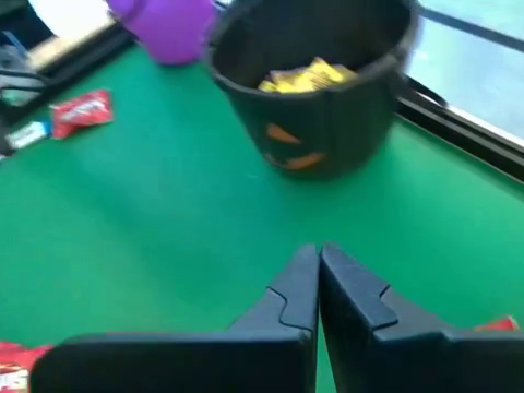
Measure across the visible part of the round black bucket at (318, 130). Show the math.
Actual span ≈ 14.2 cm
Edges: (222, 87), (403, 87)
Span in pixels = 403 - 222 = 181 px
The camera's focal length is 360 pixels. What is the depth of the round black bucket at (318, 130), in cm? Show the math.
Distance from the camera = focal length * actual span / span in pixels = 360 * 14.2 / 181 = 28.2 cm
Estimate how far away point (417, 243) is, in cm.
31.2
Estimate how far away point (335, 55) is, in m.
0.392
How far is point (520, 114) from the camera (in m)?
1.394
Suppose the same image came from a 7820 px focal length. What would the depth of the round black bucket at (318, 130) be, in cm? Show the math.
Distance from the camera = focal length * actual span / span in pixels = 7820 * 14.2 / 181 = 613.5 cm
